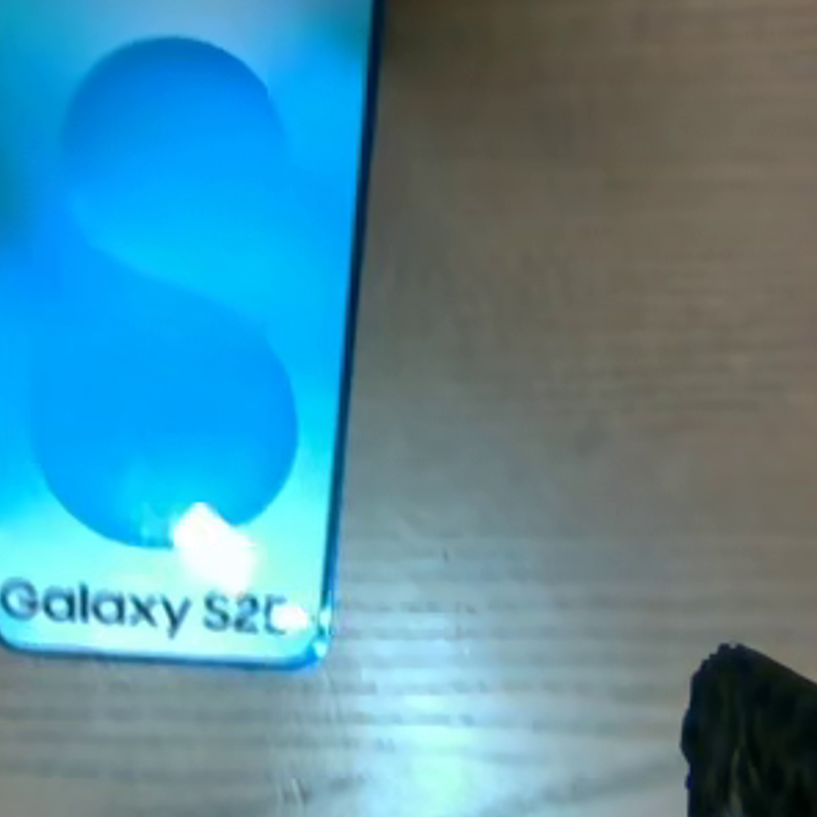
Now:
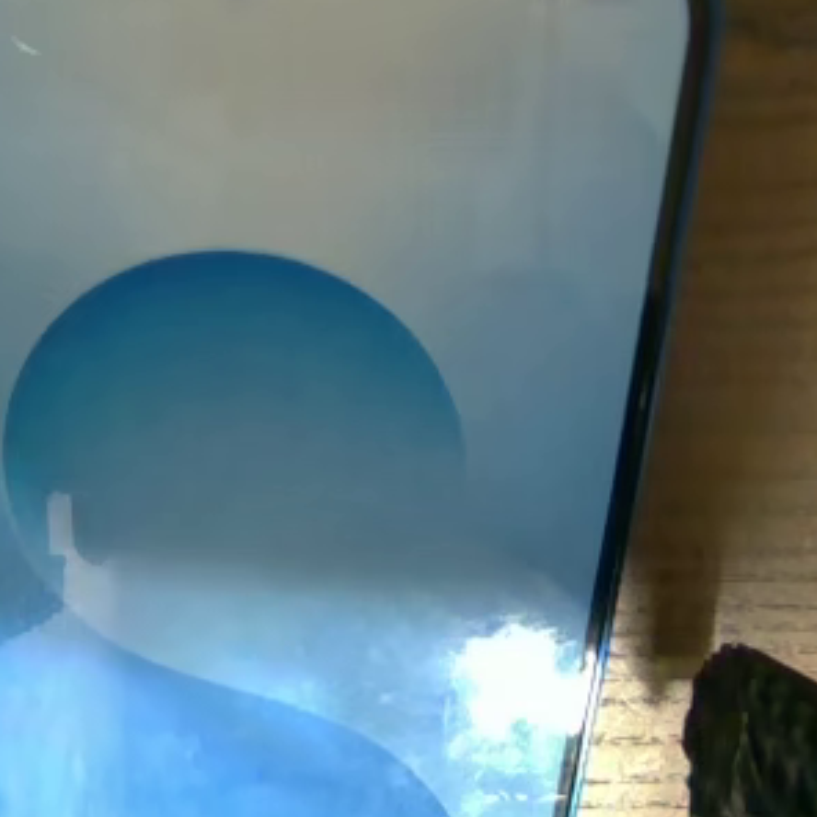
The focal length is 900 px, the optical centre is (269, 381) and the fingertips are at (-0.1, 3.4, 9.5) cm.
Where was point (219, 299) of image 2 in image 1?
[168, 66]
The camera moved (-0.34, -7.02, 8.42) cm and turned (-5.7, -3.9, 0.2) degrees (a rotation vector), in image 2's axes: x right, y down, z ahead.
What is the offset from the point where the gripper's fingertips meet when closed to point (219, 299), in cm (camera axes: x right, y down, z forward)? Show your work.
In image 1: (168, 66)
Lens distortion: small
Corrected for the turn = (168, 66) rotated by (5.7, 3.9, -0.2) degrees = (226, -36)
Shift in y = -36 - 299 = -335 px
Pixels from centre = -36 - 381 = -417 px
Depth = (focal length * move down - pixels from centre * move ahead) / shift = (900 * (-7.02) - (-417) * 8.42) / (-335) = (-6318 - (-3511.14)) / (-335) = -2806.86 / (-335) = 8.4 cm
Right of the camera = (x - centre x) * depth / focal length = (219 - 269) * 8.4 / 900 = -0.5 cm
Down from the camera = (y - centre y) * depth / focal length = (299 - 381) * 8.4 / 900 = -0.8 cm
Offset = (right, down, depth) - fingertips = (-0.5, -0.8, 8.4) - (-0.1, 3.4, 9.5) = (-0.4, -4.2, -1.1) cm
Would closing now pinch that exact spot? no
